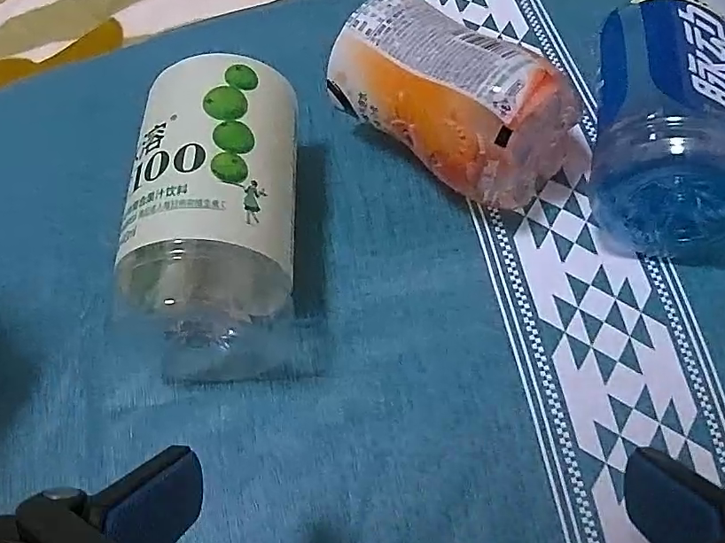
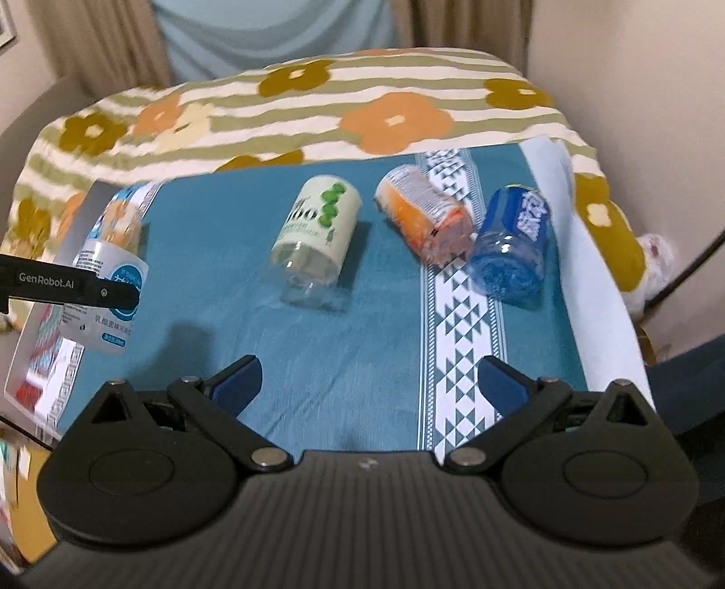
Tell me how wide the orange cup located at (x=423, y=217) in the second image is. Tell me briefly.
Roughly 5.4 centimetres.

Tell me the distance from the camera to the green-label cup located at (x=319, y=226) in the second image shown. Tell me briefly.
27.2 centimetres or so.

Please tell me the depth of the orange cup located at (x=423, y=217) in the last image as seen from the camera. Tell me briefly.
Its depth is about 27.2 centimetres.

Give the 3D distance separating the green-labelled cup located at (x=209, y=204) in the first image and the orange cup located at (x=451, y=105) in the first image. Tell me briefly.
It comes to 8.7 centimetres.

